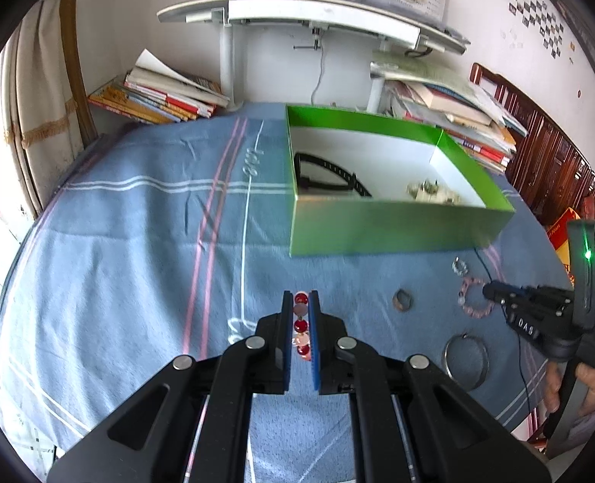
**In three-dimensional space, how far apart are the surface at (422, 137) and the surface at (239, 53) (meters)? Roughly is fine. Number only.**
0.45

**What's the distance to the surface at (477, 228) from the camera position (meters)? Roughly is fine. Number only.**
0.21

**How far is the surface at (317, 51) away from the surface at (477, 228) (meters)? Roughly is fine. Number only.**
0.51

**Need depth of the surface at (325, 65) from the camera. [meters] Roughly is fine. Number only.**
0.45

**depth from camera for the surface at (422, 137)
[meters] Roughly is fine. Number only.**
0.33

